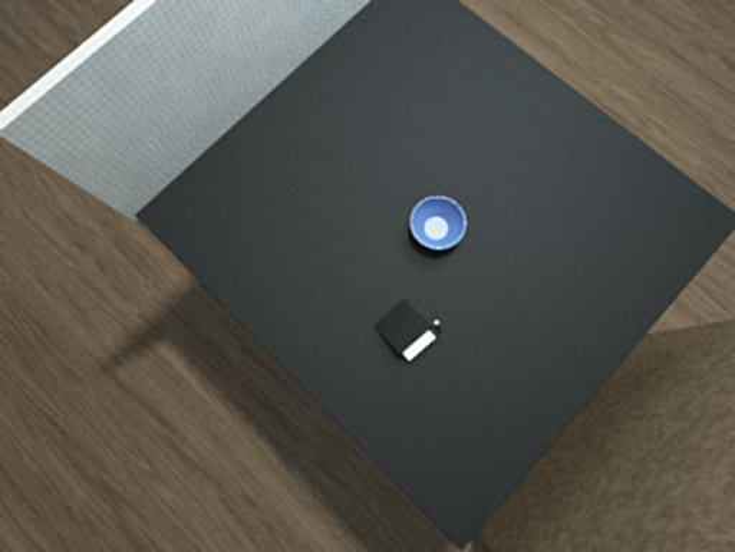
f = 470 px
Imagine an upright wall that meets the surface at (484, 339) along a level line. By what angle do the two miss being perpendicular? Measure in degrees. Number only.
0

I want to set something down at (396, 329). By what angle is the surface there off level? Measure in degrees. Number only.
18

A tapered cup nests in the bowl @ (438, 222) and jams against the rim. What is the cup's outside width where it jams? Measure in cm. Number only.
10

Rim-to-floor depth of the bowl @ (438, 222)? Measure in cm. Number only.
3

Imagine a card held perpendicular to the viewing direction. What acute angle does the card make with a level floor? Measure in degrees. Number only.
12

